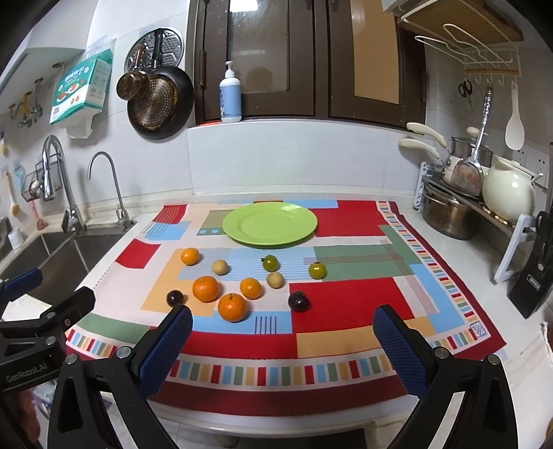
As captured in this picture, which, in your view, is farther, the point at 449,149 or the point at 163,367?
the point at 449,149

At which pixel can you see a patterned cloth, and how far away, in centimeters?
(351, 301), 30.2 centimeters

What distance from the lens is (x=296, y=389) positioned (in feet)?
0.605

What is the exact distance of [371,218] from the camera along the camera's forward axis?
0.557 metres

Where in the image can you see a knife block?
[530, 292]

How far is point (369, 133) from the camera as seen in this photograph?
21.85 inches

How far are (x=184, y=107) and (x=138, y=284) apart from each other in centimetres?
45.4

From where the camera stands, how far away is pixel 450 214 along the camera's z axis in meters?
0.451

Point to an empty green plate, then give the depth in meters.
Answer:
(270, 224), 0.525 meters

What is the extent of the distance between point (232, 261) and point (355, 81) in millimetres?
628

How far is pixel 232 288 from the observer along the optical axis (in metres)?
0.337

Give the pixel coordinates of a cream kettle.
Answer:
(507, 191)

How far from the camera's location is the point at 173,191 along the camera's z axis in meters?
0.634

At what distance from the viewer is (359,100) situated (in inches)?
22.31

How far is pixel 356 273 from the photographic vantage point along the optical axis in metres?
0.362

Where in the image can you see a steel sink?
(56, 252)

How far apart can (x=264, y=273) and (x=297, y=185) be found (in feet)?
1.116

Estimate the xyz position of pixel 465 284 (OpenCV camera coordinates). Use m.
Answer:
(0.375, 0.111, 0.302)

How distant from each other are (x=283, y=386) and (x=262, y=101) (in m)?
0.671

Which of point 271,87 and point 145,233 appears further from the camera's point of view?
point 271,87

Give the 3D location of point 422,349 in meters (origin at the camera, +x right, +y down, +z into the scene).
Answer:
(0.056, 0.047, 0.060)
